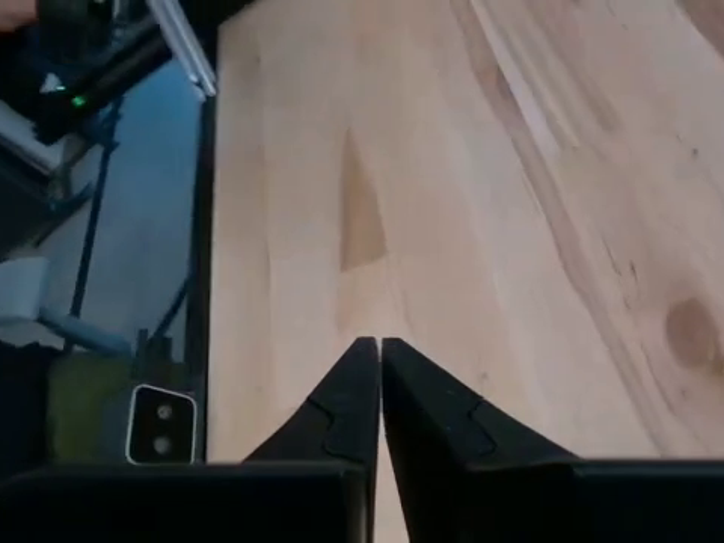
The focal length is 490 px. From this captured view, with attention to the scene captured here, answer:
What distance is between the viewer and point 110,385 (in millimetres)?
671

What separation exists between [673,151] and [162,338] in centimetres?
29.1

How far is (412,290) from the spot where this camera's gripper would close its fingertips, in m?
0.152

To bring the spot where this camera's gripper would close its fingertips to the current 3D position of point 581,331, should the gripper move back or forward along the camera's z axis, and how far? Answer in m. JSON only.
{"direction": "forward", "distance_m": 0.103}

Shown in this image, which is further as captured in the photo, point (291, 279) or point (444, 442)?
point (291, 279)

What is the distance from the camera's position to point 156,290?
1.707 m

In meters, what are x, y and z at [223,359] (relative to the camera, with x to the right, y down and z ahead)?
(-0.087, 0.055, 0.302)

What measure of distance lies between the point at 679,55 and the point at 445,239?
0.468 ft

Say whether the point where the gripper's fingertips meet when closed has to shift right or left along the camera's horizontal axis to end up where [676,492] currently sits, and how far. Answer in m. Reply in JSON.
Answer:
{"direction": "right", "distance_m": 0.018}

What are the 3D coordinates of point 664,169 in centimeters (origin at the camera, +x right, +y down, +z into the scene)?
(13.5, -4.6, 22.5)

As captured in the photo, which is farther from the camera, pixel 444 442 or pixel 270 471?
pixel 444 442

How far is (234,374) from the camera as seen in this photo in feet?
0.961

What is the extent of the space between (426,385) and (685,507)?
45mm

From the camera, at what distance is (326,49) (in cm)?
39.0

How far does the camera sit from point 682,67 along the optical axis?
0.793 ft

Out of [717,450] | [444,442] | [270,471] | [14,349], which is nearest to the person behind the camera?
[270,471]

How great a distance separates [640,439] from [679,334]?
4.4cm

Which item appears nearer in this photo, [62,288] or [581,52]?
[581,52]

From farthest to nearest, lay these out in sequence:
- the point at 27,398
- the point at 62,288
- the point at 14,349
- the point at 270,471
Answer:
the point at 62,288, the point at 14,349, the point at 27,398, the point at 270,471

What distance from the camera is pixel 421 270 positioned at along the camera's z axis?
0.862 feet

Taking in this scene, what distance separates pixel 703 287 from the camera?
7.80 inches

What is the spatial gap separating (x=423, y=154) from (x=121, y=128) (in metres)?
2.569

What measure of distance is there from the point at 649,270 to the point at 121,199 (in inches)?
89.13

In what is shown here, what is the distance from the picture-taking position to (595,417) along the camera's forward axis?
0.644 ft

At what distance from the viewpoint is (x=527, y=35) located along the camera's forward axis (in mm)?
297

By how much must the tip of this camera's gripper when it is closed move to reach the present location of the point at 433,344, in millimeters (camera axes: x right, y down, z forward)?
(30, 17, 132)

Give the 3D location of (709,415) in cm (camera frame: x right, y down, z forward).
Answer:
(12.4, 5.2, 18.0)
